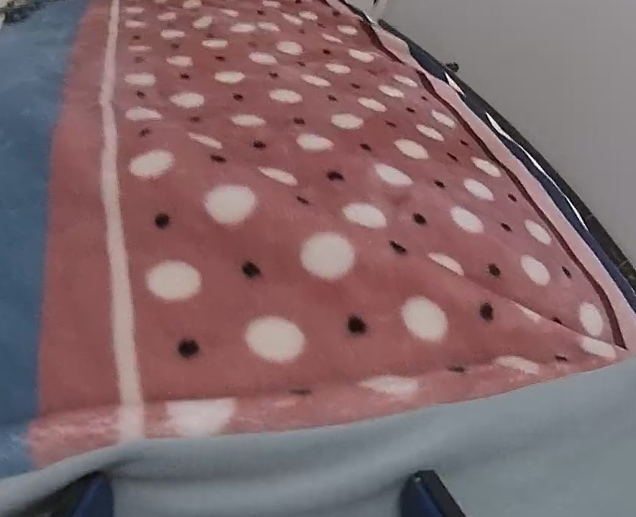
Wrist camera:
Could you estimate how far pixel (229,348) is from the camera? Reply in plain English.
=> Maybe 5.7 inches.
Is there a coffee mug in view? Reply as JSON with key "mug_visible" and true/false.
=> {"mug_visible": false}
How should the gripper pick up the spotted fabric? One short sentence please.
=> Pinch a loose fold near an edge and lift slowly so it doesn't snag or drag the other layers.
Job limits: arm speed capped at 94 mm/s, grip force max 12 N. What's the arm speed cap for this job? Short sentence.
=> The arm speed is capped at 94 mm/s.
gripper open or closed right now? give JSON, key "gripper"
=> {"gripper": "open"}
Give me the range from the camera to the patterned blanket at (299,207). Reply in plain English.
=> The camera is 7.6 inches from the patterned blanket at (299,207).
